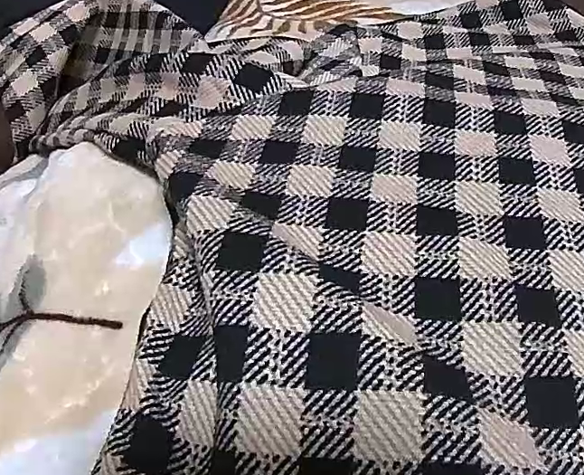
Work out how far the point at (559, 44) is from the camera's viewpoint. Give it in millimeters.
300mm

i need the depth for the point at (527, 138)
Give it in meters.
0.211m

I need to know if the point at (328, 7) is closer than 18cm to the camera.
no

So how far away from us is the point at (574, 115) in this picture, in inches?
8.8in

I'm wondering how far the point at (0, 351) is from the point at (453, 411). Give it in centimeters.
18.2cm

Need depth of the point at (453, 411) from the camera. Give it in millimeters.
111mm

